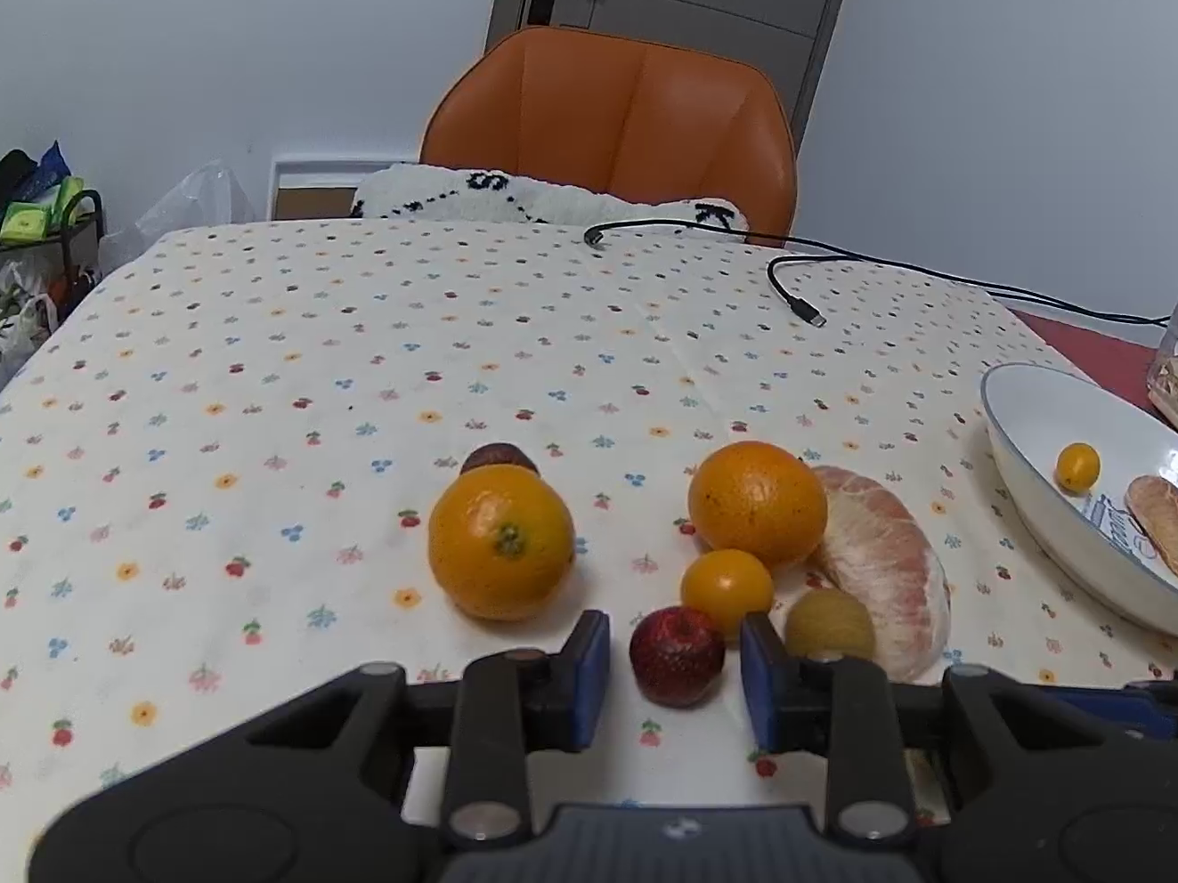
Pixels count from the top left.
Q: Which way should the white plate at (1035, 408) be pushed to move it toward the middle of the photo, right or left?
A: left
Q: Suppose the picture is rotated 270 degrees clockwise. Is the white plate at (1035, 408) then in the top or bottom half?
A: top
